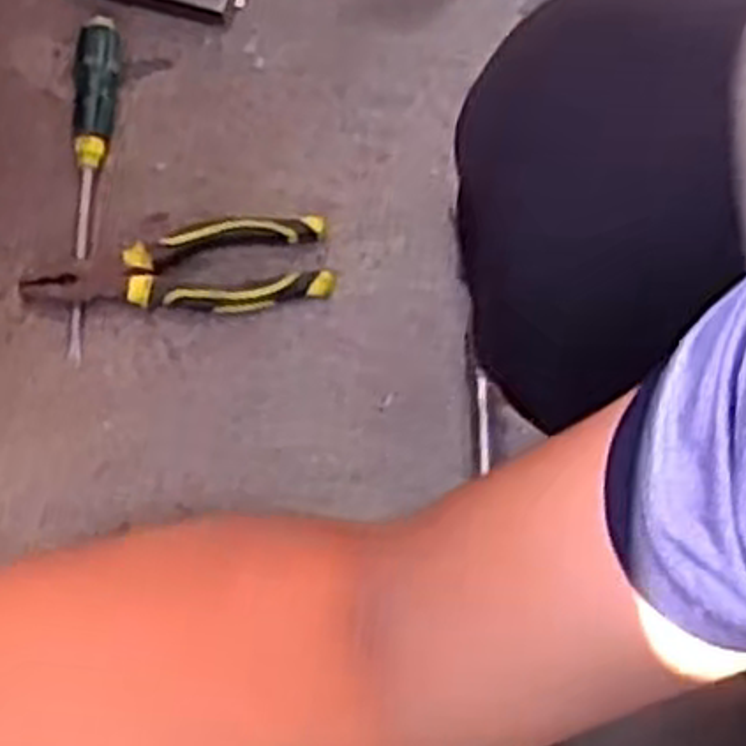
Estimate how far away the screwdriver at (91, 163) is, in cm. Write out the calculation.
Edges: (84, 22), (80, 357)
Physical span across the view ≈ 22.4 cm
Span in pixels = √((84 − 80)² + (357 − 22)²) = 335 px
Focal length ≈ 1290 px
Distance from the camera = focal length × physical span / span in pixels = 1290 × 22.4 / 335 = 86.3 cm
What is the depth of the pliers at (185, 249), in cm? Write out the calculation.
Edges: (20, 280), (335, 276)
Physical span across the view ≈ 20.7 cm
Span in pixels = √((335 − 20)² + (280 − 276)²) = 315 px
Distance from the camera = focal length × physical span / span in pixels = 1290 × 20.7 / 315 = 84.8 cm
